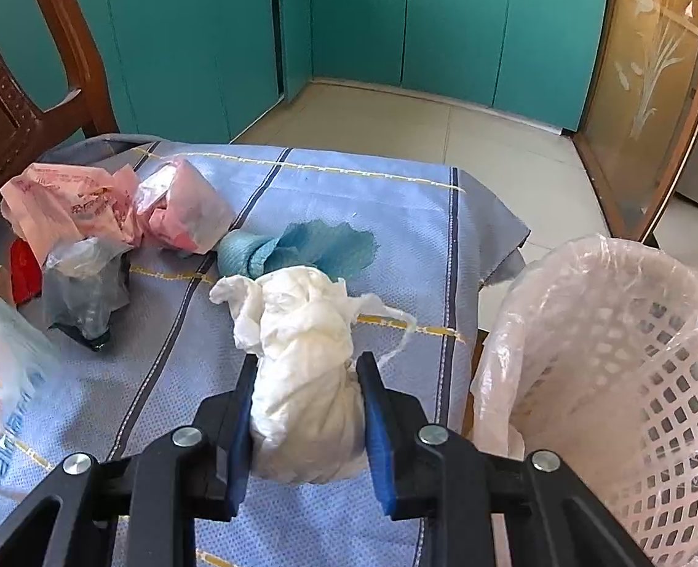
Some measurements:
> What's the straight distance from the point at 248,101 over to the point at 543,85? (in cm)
Going straight from the point at 248,101 to the point at 543,85 covers 123.0cm.
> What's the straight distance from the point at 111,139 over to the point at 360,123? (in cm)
Going straight from the point at 111,139 to the point at 360,123 covers 115.1cm.
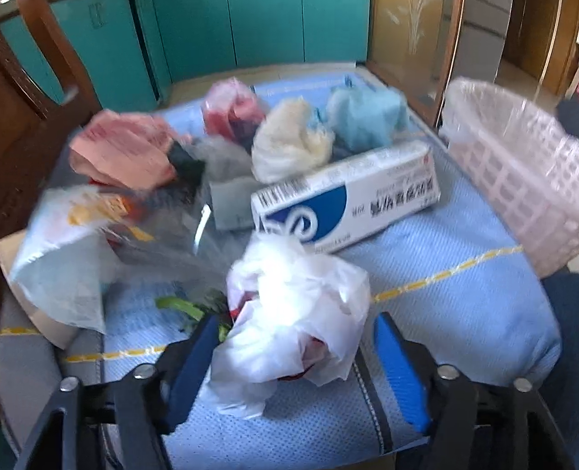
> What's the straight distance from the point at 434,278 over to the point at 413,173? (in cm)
Going straight from the point at 434,278 to the point at 413,173 covers 7.7cm.
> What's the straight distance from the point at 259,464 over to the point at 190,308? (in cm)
Going straight from the point at 259,464 to the point at 190,308 covers 9.8cm.
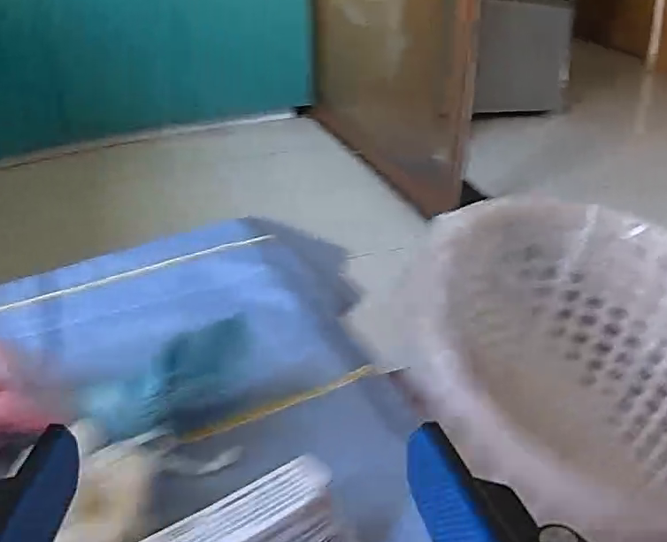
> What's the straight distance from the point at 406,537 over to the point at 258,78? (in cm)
Going straight from the point at 406,537 to the point at 258,78 covers 172.7cm.
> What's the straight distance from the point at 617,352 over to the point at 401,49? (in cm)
Going straight from the point at 617,352 to the point at 401,49 covers 106.4cm.
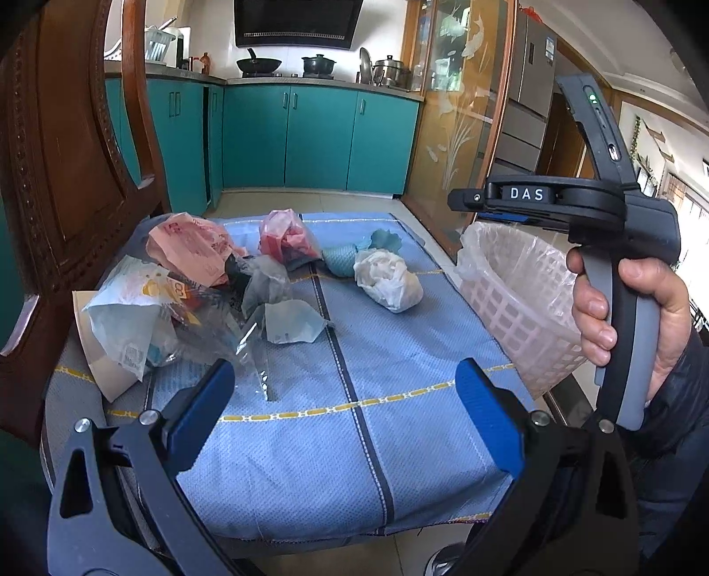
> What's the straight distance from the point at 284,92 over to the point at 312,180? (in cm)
Going straight from the point at 284,92 to the point at 312,180 covers 64.1cm.
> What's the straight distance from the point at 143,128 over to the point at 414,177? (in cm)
Going straight from the point at 143,128 to the point at 414,177 covers 172.7cm.
